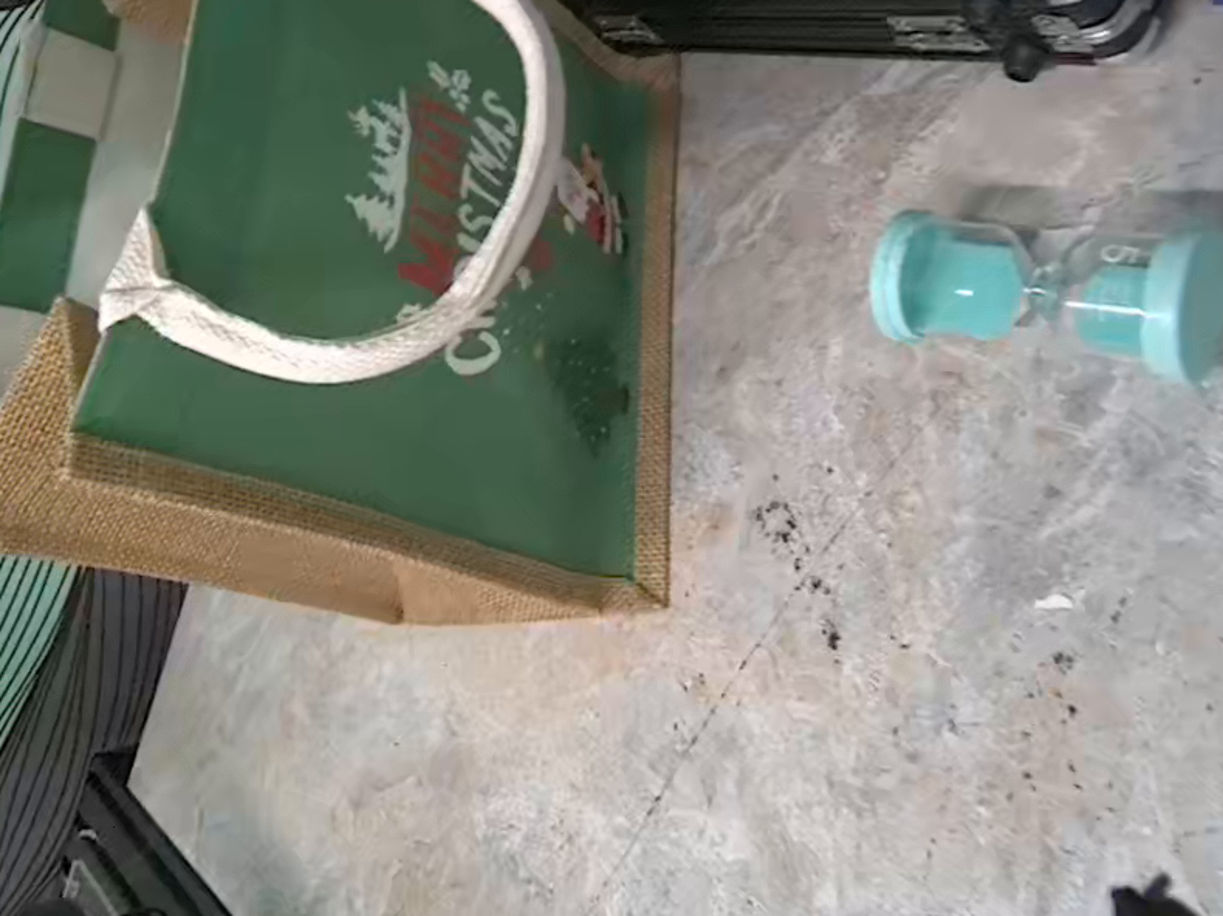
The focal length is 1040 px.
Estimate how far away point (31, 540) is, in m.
0.381
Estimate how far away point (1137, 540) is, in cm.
31.9
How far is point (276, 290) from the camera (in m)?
0.326
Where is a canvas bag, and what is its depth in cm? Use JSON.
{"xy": [411, 265], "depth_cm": 37.0}
